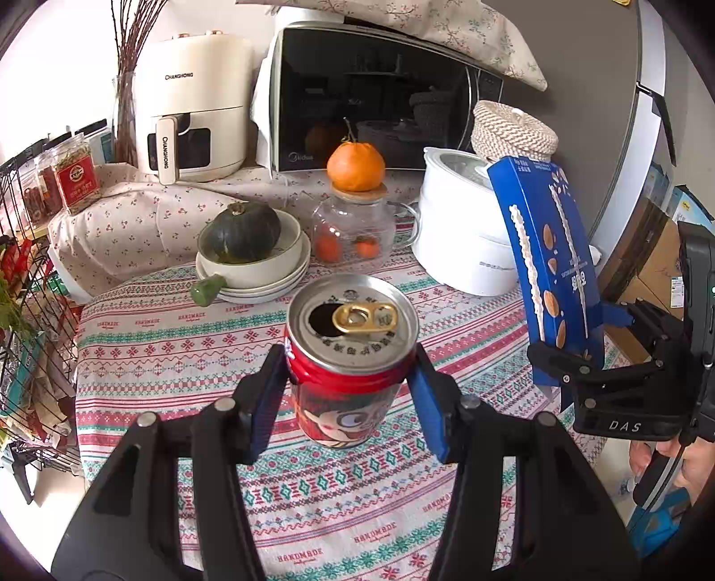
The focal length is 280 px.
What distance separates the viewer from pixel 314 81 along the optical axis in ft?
1.041

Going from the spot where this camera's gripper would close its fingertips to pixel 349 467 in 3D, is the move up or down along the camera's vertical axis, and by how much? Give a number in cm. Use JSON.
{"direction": "down", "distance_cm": 13.9}

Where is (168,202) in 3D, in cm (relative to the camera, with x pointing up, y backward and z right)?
(13.5, -38.6, -30.3)

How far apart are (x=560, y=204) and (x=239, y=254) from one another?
0.339 metres

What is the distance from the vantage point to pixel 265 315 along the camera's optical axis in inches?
13.57

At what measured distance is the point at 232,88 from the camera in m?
0.361

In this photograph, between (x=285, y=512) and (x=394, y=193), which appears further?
(x=394, y=193)

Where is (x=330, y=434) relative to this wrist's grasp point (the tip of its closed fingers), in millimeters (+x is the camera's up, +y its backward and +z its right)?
(-33, 22, -7)

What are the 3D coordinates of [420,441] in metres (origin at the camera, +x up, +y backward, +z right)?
(-0.164, -0.241, 0.076)

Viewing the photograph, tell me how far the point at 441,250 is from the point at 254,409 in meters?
0.365

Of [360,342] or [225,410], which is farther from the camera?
[360,342]

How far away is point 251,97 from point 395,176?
32.2 centimetres

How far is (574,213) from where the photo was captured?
156mm

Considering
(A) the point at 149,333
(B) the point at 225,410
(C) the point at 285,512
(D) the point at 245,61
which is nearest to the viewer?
(B) the point at 225,410

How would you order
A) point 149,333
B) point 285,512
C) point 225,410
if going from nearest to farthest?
point 225,410 → point 285,512 → point 149,333

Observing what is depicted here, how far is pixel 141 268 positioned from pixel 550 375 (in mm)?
574

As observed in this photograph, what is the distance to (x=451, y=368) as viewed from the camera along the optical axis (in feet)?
1.020

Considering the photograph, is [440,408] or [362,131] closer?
[440,408]

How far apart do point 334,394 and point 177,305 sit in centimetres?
33.8

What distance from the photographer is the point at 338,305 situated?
0.100 meters

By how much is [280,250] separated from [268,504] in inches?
12.04

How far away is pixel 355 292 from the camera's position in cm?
10.4

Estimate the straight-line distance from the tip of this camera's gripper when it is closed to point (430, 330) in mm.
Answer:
253

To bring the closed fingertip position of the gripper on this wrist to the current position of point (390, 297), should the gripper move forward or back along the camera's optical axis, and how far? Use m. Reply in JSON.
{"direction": "back", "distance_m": 0.026}

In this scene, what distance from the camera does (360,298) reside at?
0.337 feet

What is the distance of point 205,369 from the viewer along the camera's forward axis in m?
0.272

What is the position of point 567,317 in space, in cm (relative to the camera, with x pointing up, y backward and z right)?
(-2.4, -13.6, 14.5)
